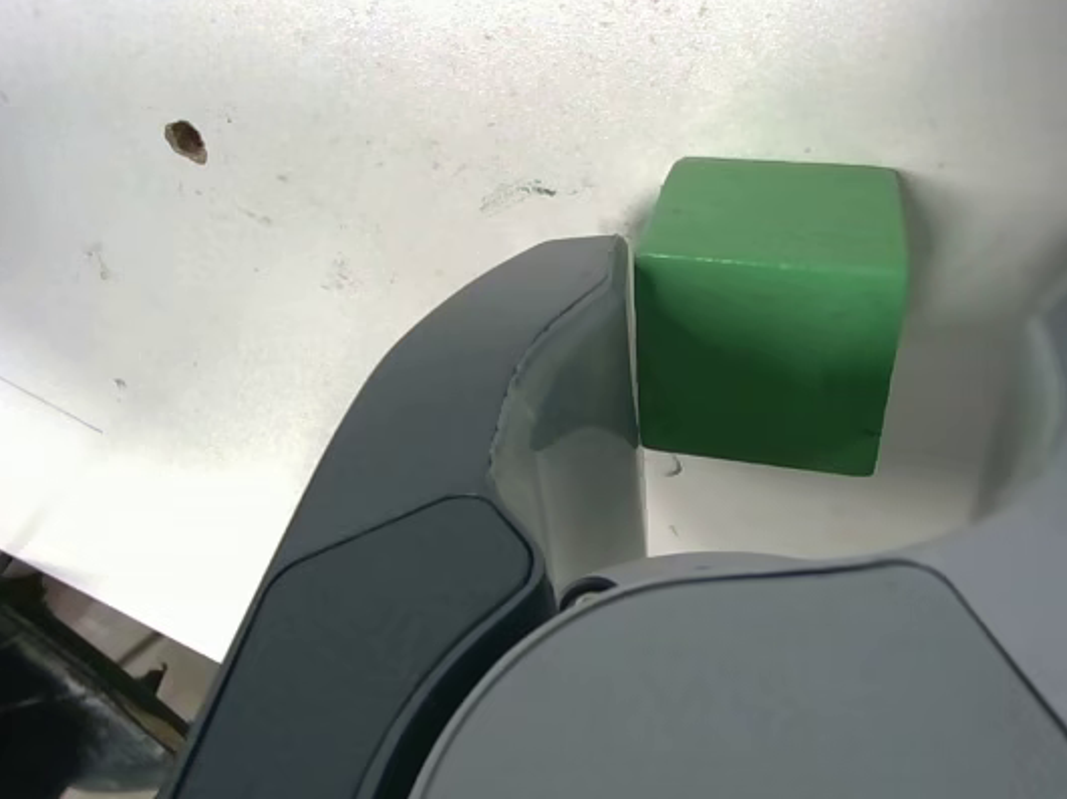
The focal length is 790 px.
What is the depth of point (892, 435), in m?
0.174
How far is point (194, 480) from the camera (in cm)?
24.6
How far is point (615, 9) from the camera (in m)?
0.139
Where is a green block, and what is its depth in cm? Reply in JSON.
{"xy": [770, 286], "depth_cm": 11.3}
